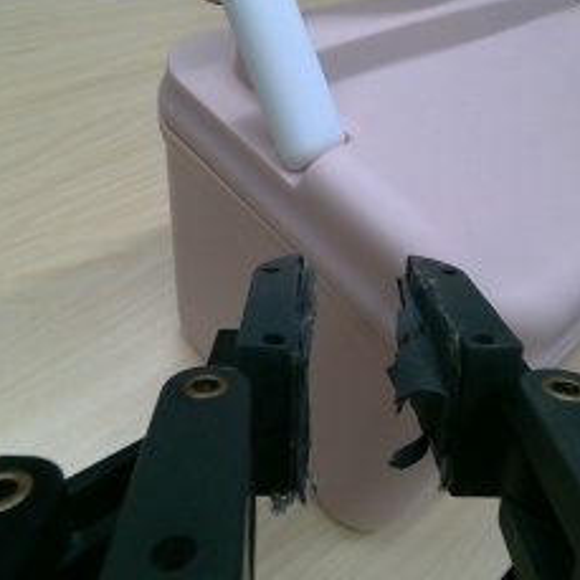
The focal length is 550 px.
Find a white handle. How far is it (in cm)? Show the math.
Pixel: (262, 11)
Edge pixels: (248, 74), (312, 51)
Size in the image = √((312 - 248)² + (74 - 51)²) = 68 px
Actual size ≈ 1.8 cm
Depth = focal length · actual size / size in the image = 550 · 1.8 / 68 = 14.6 cm
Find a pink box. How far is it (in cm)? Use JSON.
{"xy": [555, 135], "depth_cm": 17.9}
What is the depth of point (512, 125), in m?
0.178
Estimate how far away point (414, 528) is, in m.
0.234
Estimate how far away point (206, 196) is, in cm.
19.0
